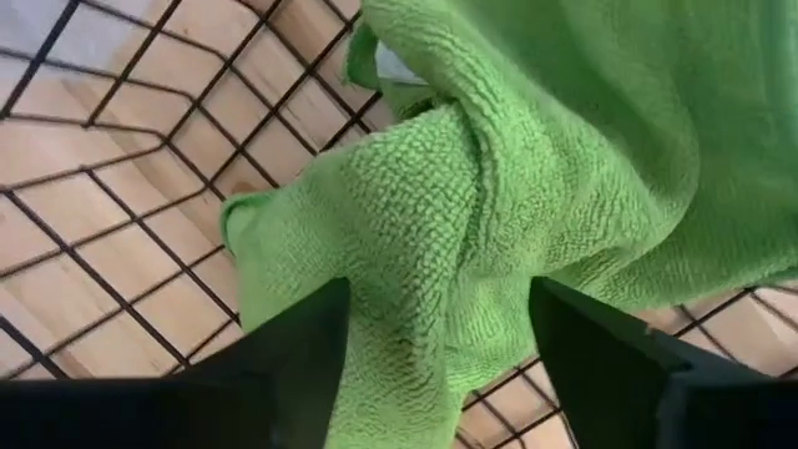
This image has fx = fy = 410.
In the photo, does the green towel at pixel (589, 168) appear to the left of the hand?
No.

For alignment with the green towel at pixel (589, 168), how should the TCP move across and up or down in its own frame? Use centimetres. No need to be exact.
right: 4 and up: 3

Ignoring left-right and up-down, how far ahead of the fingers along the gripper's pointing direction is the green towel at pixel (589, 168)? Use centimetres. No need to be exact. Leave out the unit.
1

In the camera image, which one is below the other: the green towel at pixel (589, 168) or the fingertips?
The fingertips.

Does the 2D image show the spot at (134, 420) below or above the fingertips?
Below.

